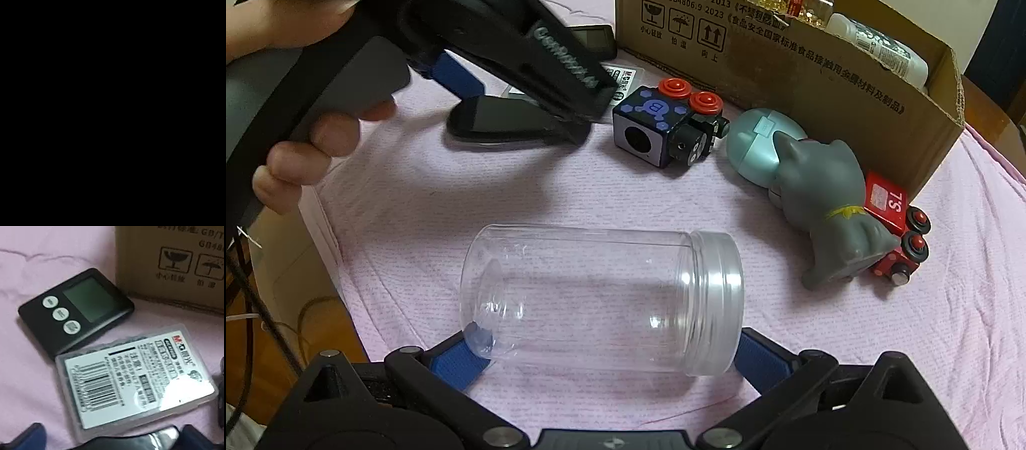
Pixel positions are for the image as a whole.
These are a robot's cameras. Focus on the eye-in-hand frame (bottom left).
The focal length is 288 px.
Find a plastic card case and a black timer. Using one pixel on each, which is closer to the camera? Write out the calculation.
Plastic card case: pixel (137, 380), depth ~ 16.9 cm
Black timer: pixel (75, 312), depth ~ 19.5 cm
Compare the depths: 16.9 < 19.5
Closer to the camera: plastic card case
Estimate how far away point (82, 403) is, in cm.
16.1
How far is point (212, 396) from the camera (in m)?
0.168
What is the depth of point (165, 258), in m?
0.174
